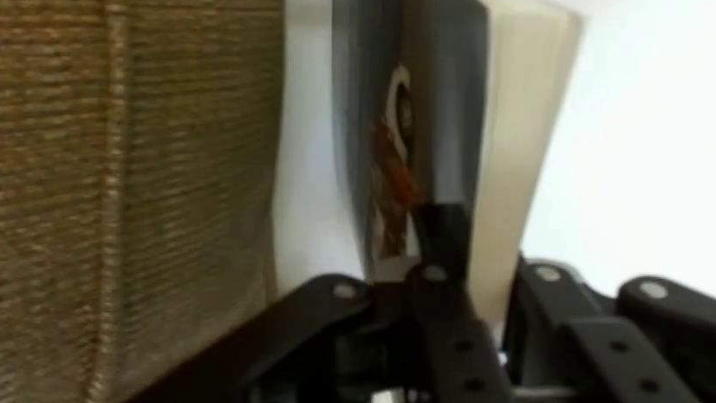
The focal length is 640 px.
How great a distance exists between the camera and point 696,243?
0.296m

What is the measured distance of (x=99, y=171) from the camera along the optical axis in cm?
15.8

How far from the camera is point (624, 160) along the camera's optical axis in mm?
289

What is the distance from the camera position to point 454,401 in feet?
0.279

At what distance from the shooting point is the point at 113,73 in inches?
5.99

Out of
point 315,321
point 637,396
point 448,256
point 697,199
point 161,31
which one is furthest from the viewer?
point 697,199

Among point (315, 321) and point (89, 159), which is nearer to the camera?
point (315, 321)

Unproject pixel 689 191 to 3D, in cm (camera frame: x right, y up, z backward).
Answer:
(14.6, 0.5, -28.7)

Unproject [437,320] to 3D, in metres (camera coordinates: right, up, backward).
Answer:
(0.013, -0.019, -0.105)

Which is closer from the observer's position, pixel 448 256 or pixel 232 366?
pixel 232 366

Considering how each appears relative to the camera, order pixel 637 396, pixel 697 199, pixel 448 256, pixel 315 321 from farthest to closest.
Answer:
1. pixel 697 199
2. pixel 448 256
3. pixel 315 321
4. pixel 637 396

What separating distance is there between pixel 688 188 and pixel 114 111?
0.804 ft

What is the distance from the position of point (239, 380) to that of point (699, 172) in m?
0.254

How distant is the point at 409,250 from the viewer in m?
0.160

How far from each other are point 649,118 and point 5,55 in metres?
0.248

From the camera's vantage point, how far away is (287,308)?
0.114 meters

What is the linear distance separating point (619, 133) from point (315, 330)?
0.221 meters

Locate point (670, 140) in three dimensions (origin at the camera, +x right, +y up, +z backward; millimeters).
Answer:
(135, 27, -281)

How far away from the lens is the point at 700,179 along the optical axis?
0.932ft

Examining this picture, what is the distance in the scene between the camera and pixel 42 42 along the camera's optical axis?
0.140 m

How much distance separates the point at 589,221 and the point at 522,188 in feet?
0.656

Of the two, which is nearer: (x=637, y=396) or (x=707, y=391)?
(x=637, y=396)

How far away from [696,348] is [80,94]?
0.139 metres
